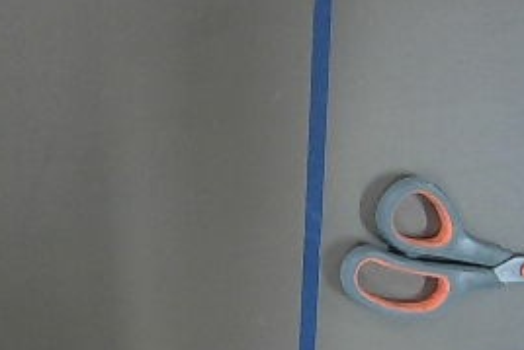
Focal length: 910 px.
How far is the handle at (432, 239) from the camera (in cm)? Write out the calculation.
Physical size: about 3.2 cm
Endpoints: (417, 257), (456, 214)
Apparent size = sqrt((456 - 417)^2 + (257 - 214)^2) = 58 px
Distance from the camera = focal length * physical size / apparent size = 910 * 3.2 / 58 = 50.2 cm
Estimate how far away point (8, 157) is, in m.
0.432
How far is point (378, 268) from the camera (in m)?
0.511
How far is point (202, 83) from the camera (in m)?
0.449
